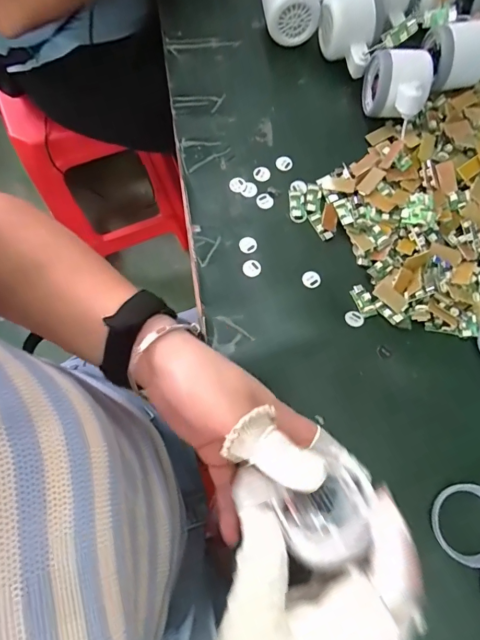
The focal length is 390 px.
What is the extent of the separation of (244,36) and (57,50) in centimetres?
34.6

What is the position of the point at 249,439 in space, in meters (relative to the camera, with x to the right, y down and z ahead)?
(0.006, 0.066, 0.214)

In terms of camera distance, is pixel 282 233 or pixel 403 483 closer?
pixel 403 483

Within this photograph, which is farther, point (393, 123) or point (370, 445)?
point (393, 123)

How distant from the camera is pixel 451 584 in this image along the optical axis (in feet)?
1.026

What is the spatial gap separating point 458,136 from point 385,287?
0.197 m

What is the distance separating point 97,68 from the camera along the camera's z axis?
698 millimetres

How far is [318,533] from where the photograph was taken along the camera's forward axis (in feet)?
0.688

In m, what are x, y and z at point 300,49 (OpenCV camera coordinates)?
(0.074, -0.330, 0.495)

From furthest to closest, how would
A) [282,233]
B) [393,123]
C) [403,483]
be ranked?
[393,123] → [282,233] → [403,483]

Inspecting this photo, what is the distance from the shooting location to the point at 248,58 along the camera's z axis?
490 mm

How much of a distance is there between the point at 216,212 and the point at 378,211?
0.535ft

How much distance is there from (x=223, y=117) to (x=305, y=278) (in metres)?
0.216

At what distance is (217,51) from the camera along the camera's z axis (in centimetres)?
48.9

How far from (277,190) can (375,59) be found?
179 mm

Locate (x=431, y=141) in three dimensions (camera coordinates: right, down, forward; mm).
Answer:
(205, -190, 425)

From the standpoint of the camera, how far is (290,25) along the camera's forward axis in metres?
0.472

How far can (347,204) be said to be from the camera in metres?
0.403

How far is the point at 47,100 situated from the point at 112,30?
17.7 cm

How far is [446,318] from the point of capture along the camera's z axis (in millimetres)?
358

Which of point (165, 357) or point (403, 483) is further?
point (403, 483)

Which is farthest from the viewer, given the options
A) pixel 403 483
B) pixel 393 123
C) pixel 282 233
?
pixel 393 123

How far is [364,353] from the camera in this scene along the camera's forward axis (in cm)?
35.6
